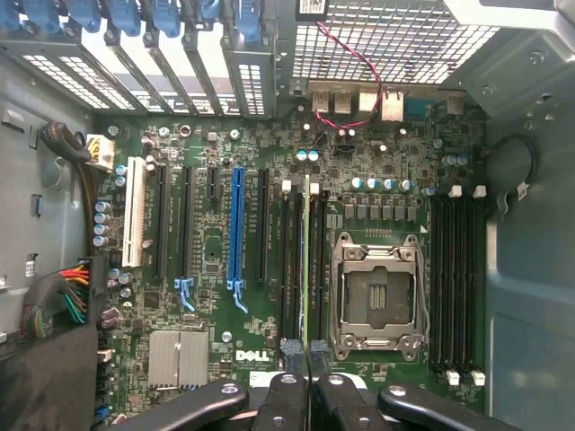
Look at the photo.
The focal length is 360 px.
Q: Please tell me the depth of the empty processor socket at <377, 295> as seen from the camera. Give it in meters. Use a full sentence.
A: In camera coordinates, the empty processor socket at <377, 295> has a depth of 0.286m.
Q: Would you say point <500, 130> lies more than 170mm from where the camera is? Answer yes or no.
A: Yes
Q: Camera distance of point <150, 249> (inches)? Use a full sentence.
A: In this image, the depth of point <150, 249> is roughly 11.2in.
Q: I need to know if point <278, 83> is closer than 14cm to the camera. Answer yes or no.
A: No
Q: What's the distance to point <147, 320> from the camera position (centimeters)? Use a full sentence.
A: Seen from the camera, point <147, 320> lies at a depth of 28.2cm.
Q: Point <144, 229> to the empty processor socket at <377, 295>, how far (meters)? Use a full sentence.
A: Taking depth into account, point <144, 229> and the empty processor socket at <377, 295> are 0.196m apart.
